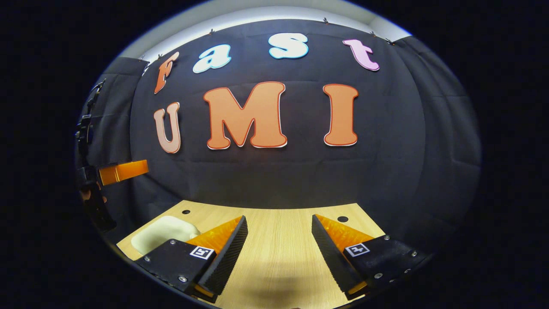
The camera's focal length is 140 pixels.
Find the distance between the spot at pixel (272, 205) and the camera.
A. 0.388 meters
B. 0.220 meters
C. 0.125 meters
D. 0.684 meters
D
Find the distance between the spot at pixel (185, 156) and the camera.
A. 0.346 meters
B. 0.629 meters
B
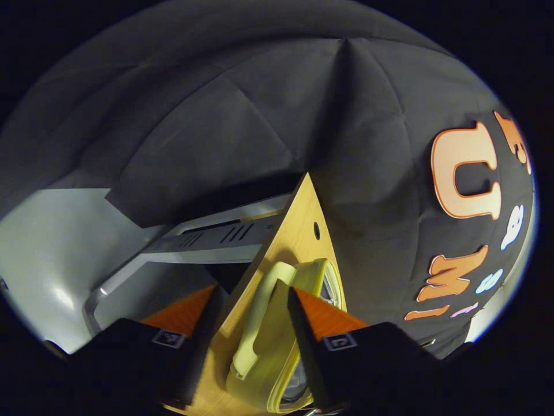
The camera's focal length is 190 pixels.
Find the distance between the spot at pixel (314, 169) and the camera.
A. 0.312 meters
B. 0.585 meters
B
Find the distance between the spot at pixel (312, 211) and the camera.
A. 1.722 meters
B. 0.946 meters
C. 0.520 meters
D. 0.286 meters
C
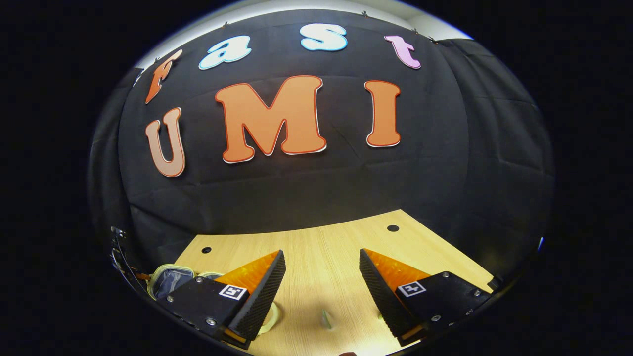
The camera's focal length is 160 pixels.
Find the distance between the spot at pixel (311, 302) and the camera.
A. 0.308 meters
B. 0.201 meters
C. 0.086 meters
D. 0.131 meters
A
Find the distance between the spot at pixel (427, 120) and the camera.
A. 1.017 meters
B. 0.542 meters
B
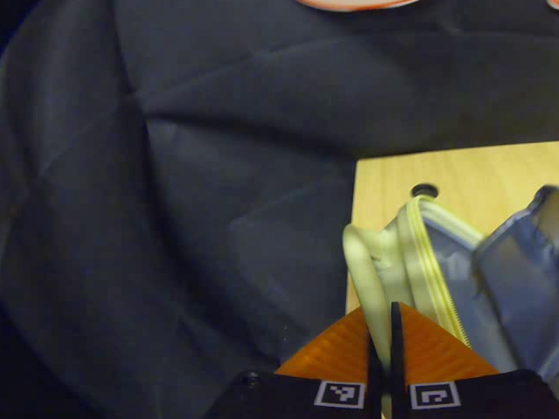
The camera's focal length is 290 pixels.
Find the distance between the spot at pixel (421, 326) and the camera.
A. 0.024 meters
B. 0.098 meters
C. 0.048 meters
B
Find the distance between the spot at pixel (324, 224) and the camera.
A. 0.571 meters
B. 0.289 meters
A
